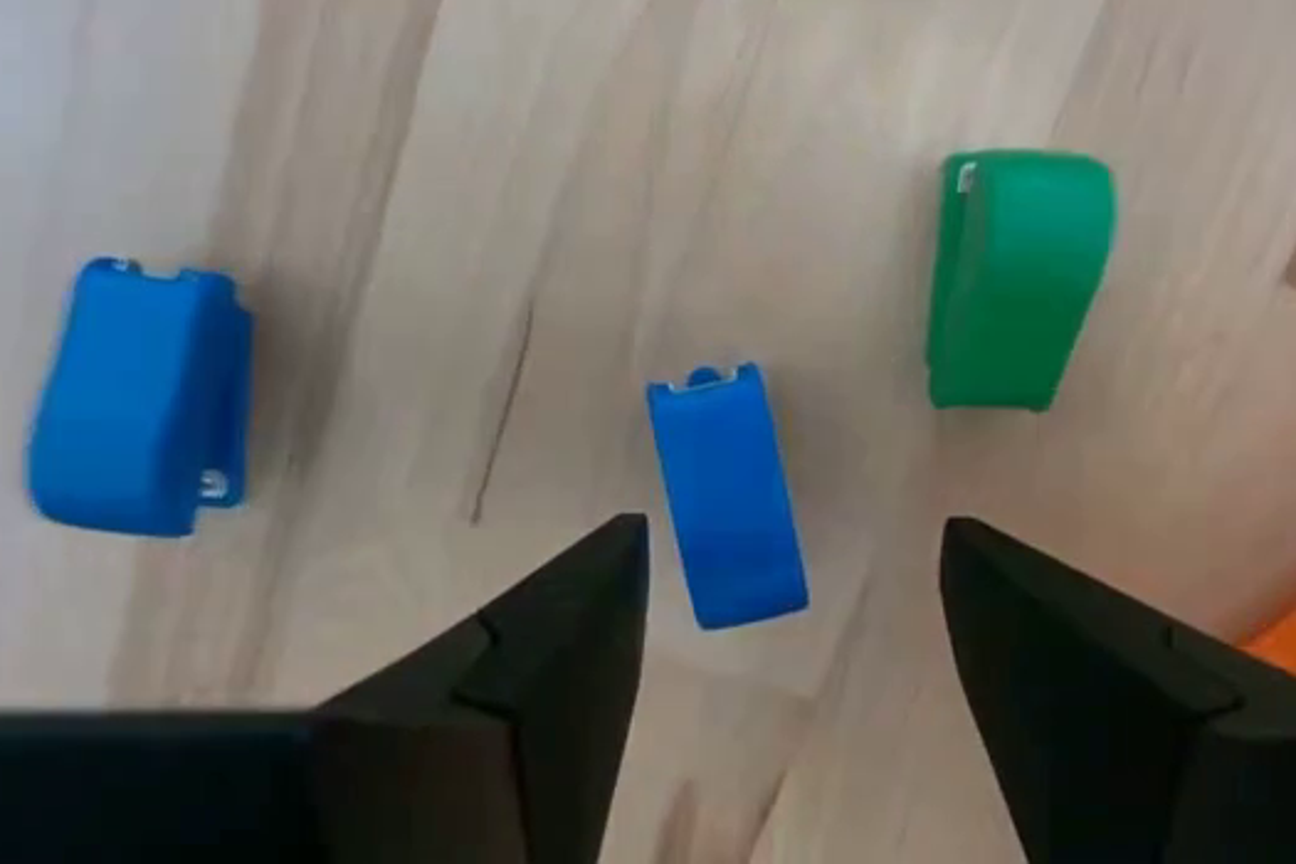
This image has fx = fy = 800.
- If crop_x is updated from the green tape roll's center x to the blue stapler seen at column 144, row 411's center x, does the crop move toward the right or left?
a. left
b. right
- a
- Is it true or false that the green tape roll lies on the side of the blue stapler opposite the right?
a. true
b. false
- b
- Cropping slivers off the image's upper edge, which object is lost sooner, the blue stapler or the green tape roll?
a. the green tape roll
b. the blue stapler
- a
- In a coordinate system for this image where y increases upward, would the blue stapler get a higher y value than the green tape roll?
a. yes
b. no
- b
